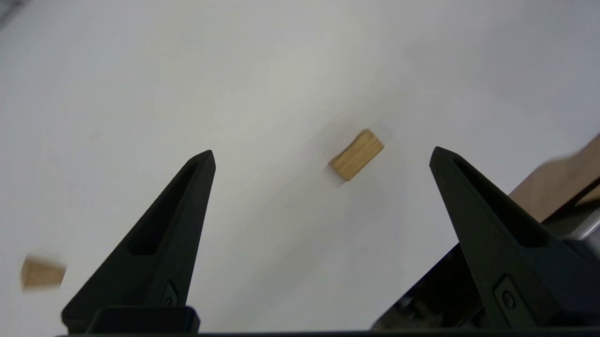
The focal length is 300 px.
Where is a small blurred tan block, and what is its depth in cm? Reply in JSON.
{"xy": [42, 272], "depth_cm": 35.6}
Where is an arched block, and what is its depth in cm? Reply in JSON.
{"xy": [356, 155], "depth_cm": 34.0}
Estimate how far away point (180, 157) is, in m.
0.361
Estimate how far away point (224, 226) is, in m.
0.374
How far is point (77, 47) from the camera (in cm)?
33.9
